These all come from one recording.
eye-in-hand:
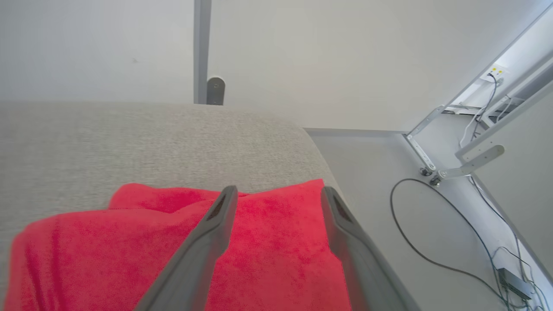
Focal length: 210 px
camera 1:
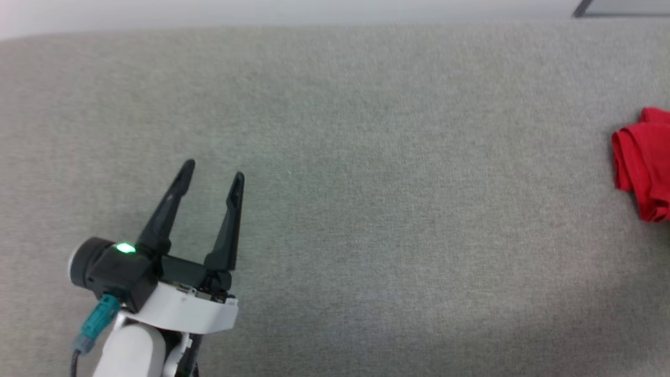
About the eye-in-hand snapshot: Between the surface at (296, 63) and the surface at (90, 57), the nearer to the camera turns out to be the surface at (90, 57).
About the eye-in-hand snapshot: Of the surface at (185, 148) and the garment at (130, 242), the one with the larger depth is the surface at (185, 148).
